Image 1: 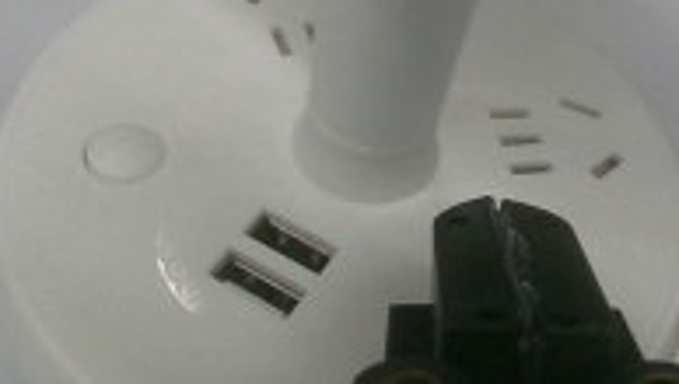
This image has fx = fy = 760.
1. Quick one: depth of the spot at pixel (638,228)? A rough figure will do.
Close to 12 cm.
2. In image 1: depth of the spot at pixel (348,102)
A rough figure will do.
11 cm, roughly.
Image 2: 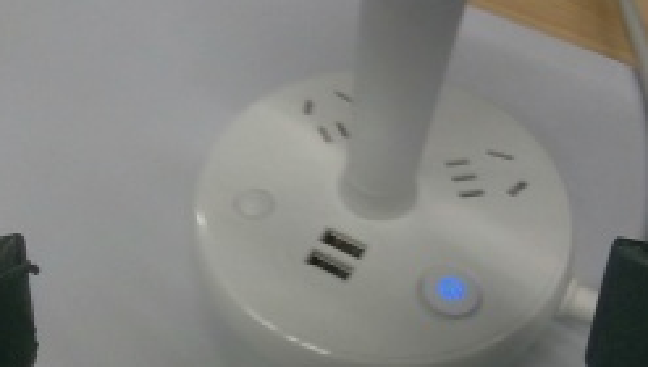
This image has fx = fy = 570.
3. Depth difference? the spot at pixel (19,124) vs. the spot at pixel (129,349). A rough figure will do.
by 6 cm
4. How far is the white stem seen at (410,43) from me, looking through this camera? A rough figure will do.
Estimated at 13 cm.
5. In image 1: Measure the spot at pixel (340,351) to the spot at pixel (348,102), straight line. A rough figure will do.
About 4 cm.
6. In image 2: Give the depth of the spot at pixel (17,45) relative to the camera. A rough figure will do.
Around 27 cm.
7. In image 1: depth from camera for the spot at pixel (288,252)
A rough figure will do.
11 cm from the camera.
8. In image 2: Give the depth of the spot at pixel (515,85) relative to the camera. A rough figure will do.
About 26 cm.
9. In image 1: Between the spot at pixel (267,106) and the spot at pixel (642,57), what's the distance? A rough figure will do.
About 12 cm.
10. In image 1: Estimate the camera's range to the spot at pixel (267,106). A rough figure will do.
13 cm or so.
